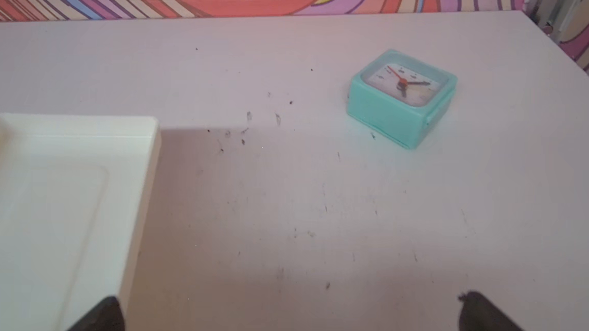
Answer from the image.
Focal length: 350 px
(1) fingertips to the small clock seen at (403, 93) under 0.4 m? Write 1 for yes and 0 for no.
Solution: 1
